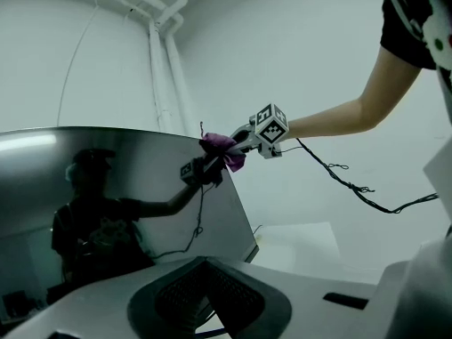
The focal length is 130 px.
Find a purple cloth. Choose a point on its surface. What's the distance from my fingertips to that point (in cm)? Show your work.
Where the fingertips would meet: pixel (218, 250), depth: about 11.0 cm
Purple cloth: pixel (222, 143), depth: about 40.5 cm
Ahead = object depth - fingertip depth = 40.5 - 11.0 = 29.5 cm
Right of the fingertips: about 3.6 cm
Down from the fingertips: about -19.7 cm
Distance = sqrt(ahead^2 + right^2 + down^2) = sqrt(29.5^2 + 3.6^2 + (-19.7)^2) = 35.7 cm
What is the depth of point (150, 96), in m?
0.747
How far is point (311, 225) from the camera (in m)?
0.630
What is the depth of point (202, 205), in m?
0.288
